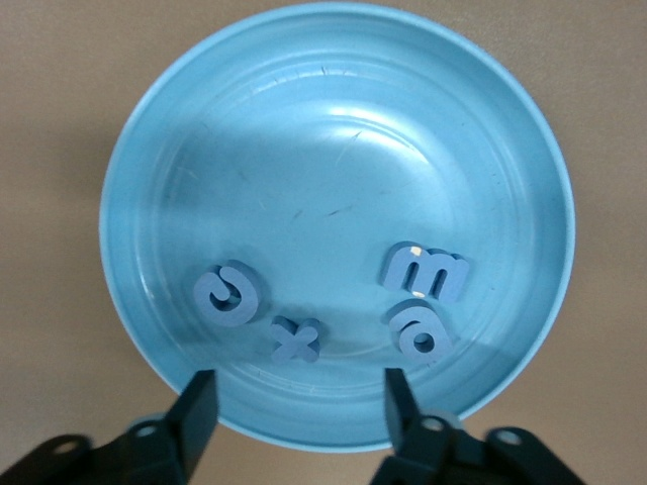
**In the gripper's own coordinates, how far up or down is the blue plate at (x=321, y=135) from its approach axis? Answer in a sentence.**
Measured in the wrist cam image, the blue plate's vertical distance from the end effector's aim line is 4.1 inches up.

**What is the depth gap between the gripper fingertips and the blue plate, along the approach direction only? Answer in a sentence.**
Looking down the gripper's axis, the fingertips are behind the blue plate by 0.7 inches.

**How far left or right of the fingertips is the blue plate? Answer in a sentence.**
To be in line with the blue plate, the fingertips should slide 0.4 inches to the right.

